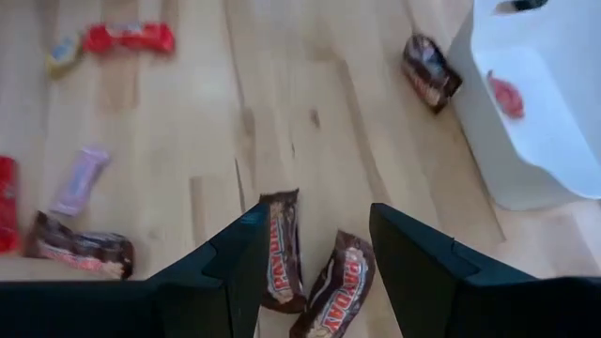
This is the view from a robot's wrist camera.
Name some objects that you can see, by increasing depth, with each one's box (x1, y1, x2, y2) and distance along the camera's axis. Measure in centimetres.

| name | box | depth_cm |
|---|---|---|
| brown candy bar | [259, 190, 306, 314] | 23.0 |
| brown candy bar | [290, 231, 376, 338] | 23.0 |
| brown candy bar | [23, 211, 134, 280] | 23.1 |
| pink candy bar | [51, 147, 110, 216] | 26.4 |
| brown candy bar | [402, 34, 462, 114] | 30.2 |
| red candy bar | [84, 23, 175, 54] | 30.7 |
| white plastic bin | [448, 0, 601, 210] | 32.8 |

